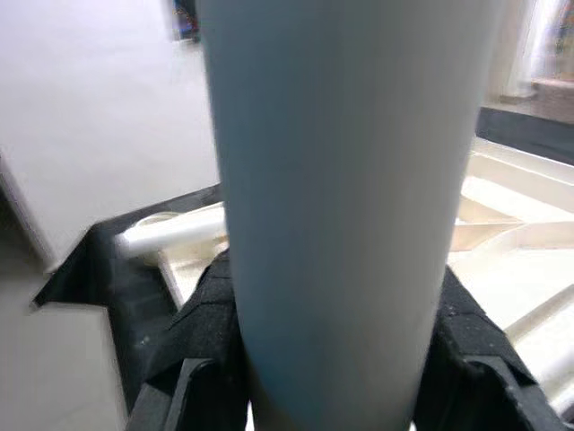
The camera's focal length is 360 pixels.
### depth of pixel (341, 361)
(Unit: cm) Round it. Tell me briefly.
In camera coordinates, pixel (341, 361) has a depth of 5 cm.

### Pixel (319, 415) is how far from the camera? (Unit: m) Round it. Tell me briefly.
Looking through the camera, pixel (319, 415) is about 0.06 m away.

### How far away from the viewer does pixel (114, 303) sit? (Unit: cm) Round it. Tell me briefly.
Pixel (114, 303) sits 35 cm from the camera.

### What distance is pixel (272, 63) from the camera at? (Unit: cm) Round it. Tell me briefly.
Pixel (272, 63) appears at a camera distance of 4 cm.

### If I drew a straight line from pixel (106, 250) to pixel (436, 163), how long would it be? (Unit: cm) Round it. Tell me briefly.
As the crow flies, pixel (106, 250) to pixel (436, 163) is 44 cm.

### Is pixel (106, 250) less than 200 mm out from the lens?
no

